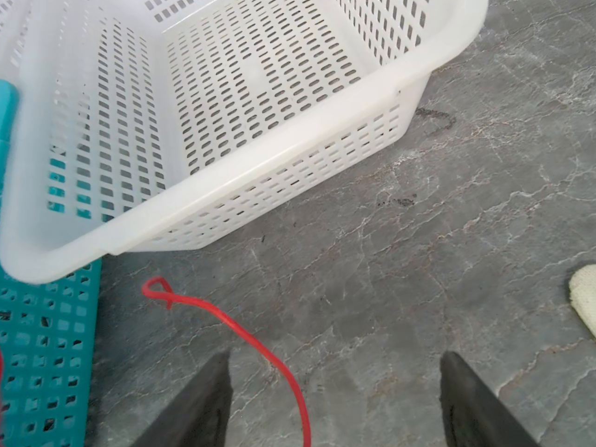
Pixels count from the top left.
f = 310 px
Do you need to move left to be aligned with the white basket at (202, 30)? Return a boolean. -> true
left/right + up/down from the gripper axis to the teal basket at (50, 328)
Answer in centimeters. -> left by 17.9 centimeters; down by 7.4 centimeters
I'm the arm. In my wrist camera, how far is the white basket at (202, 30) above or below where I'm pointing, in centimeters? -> up by 8.0 centimeters
